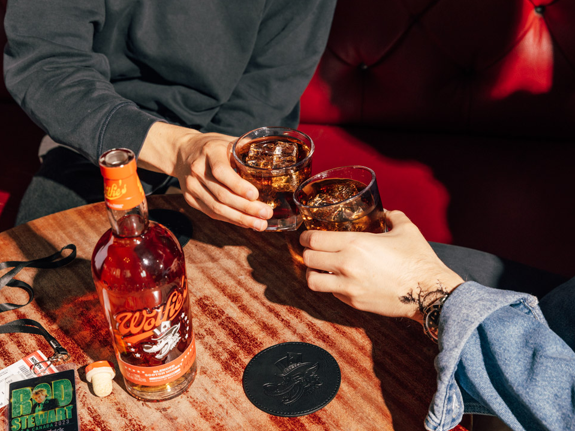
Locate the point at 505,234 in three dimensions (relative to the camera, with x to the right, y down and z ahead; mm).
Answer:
(647, 57, 1564)

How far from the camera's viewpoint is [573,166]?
5.59 feet

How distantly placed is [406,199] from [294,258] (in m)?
0.75

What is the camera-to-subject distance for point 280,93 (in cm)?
162

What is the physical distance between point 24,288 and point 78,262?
0.35 feet

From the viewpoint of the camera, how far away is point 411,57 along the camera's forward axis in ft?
5.88

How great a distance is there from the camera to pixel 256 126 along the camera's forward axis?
5.32ft

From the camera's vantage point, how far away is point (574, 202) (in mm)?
1605

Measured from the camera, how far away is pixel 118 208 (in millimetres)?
624

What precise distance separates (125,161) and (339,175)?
40 centimetres

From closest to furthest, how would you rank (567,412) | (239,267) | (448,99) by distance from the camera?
1. (567,412)
2. (239,267)
3. (448,99)

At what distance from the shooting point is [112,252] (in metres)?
0.72

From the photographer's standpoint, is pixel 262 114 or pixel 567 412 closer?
pixel 567 412

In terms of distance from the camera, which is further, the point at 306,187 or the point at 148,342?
the point at 306,187

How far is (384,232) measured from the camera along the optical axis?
0.92m

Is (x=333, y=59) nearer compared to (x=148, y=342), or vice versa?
(x=148, y=342)

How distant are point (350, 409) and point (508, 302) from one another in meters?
0.28

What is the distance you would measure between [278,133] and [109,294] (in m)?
0.44

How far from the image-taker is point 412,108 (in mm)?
1875

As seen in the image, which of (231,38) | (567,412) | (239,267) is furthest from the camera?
(231,38)

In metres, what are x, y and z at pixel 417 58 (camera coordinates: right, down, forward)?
(0.44, -0.53, 1.79)

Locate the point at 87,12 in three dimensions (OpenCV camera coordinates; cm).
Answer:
(-47, -48, 128)

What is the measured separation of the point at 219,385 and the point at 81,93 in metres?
0.75
